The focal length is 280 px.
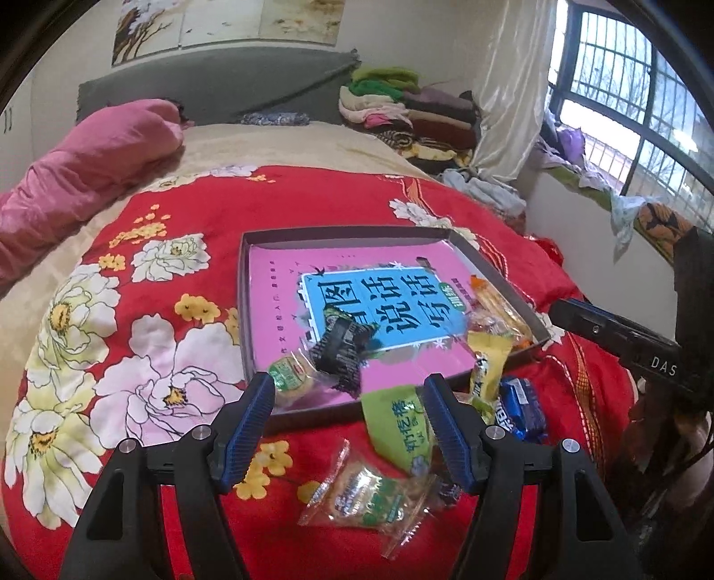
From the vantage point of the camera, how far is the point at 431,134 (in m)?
1.502

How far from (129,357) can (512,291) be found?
16.83 inches

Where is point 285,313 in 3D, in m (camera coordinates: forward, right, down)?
(0.254, -0.062, 0.008)

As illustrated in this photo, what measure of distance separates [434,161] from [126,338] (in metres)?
1.797

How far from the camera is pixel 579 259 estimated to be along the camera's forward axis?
4.033 feet

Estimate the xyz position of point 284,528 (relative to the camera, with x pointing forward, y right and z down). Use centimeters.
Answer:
(12.2, -4.0, 13.5)

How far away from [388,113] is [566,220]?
127.6 centimetres

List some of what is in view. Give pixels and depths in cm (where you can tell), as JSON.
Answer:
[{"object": "shallow box", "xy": [243, 312]}, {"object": "green packet", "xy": [397, 428], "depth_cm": 16.4}]

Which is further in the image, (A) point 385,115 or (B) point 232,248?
(A) point 385,115

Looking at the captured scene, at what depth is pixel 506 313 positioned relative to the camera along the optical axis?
0.849 feet

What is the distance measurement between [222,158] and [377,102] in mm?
1205

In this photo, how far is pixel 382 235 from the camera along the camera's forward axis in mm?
363

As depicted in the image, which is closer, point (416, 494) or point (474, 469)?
point (474, 469)

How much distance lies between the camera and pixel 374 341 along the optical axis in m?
0.245

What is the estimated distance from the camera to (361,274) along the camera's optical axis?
1.035 feet

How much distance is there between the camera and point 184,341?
20.8 cm

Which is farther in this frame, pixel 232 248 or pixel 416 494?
pixel 232 248

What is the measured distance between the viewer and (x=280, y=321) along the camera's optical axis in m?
0.246
